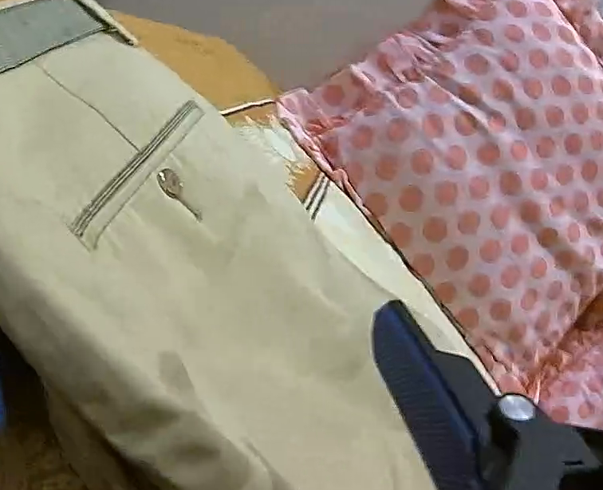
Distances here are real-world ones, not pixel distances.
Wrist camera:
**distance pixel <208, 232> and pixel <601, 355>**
Best guess: 0.687 metres.

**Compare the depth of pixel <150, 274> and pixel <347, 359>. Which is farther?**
Pixel <347, 359> is further.

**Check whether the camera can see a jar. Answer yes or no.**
No.

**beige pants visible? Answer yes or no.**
Yes.

